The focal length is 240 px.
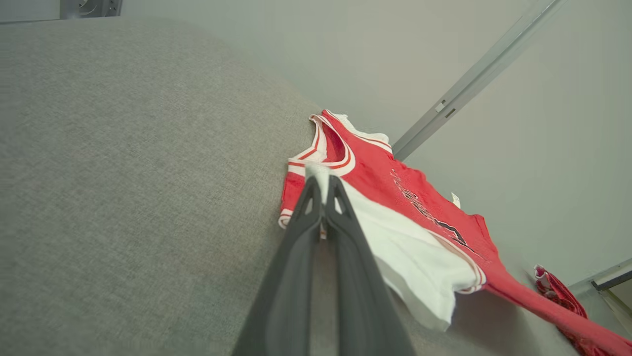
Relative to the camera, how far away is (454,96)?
63.7cm

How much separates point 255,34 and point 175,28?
1.169ft

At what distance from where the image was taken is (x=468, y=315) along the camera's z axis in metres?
0.268

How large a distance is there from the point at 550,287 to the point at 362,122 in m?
0.570

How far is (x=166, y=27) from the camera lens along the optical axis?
12.12 inches

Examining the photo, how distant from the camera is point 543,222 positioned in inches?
32.18

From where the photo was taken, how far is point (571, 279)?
953 millimetres

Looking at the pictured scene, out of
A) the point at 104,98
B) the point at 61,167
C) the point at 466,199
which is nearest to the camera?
the point at 61,167

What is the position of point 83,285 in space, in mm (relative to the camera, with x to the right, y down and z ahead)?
(-118, 57, 115)

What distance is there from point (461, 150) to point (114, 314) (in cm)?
82.1

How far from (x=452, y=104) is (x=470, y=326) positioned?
1.859 ft

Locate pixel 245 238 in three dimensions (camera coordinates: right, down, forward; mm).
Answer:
(-53, 49, 178)

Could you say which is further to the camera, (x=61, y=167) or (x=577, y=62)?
(x=577, y=62)

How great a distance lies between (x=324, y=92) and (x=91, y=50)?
1.806 feet

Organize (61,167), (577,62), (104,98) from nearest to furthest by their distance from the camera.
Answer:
(61,167) < (104,98) < (577,62)

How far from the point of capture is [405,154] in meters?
0.765

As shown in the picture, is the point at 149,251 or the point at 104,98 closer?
the point at 149,251

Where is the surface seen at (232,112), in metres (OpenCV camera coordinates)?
(-0.092, -0.064, 0.262)

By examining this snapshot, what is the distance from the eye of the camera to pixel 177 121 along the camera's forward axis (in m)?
0.211

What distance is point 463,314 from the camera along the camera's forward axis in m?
0.264

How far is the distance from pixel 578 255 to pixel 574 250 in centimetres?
4.4

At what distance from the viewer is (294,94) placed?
39.2 centimetres

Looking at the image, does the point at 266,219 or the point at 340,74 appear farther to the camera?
the point at 340,74
